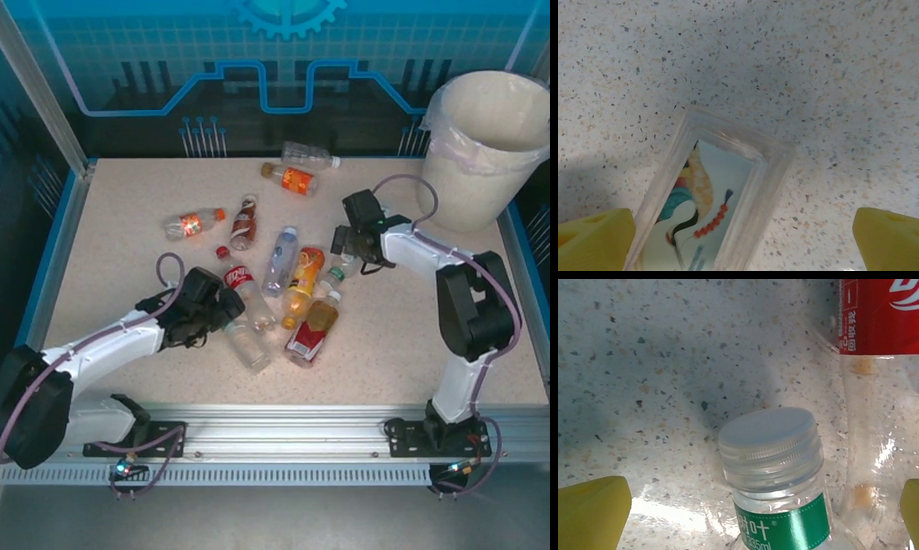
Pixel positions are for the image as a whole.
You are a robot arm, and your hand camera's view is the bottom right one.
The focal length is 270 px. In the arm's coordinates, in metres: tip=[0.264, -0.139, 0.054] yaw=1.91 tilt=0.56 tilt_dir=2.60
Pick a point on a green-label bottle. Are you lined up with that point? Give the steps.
Green-label bottle: pixel (775, 462)
Spot straight below the gripper: (761, 489)
Gap right in the image ≈ 0.004 m
Gap up in the image ≈ 0.009 m
Image right, in the arm's axes = (cos(yaw), sin(yaw)) = (cos(1.91), sin(1.91)) = (-0.333, 0.943)
Image up, in the arm's axes = (-sin(yaw), cos(yaw)) = (-0.943, -0.333)
Move = gap right × image right + gap up × image up = 0.004 × (-0.333, 0.943) + 0.009 × (-0.943, -0.333) = (-0.010, 0.001) m
Goal = tip + move = (0.264, -0.139) + (-0.010, 0.001) = (0.254, -0.138) m
Length of the move = √((-0.010)² + 0.001²) = 0.010 m
Lined up (within 0.02 m)? 0.010 < 0.02, so yes
